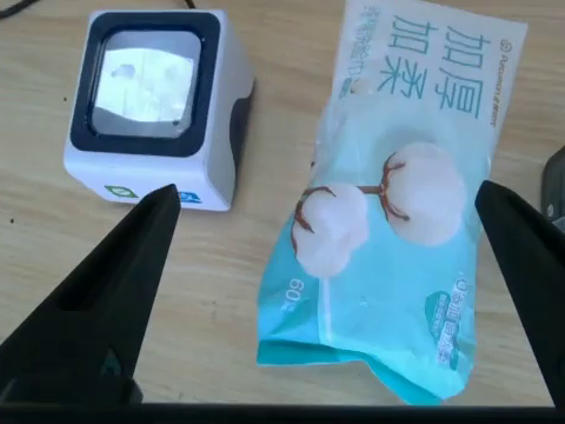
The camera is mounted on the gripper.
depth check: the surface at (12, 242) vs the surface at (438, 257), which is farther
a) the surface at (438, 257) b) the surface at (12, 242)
b
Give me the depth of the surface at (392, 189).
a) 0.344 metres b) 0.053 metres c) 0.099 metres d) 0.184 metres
d
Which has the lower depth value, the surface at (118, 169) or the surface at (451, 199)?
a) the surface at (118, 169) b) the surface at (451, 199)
b
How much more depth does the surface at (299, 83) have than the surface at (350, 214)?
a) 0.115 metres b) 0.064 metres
a
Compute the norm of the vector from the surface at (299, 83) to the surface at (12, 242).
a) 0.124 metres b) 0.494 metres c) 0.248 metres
c
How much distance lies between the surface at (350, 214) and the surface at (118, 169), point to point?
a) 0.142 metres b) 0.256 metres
a
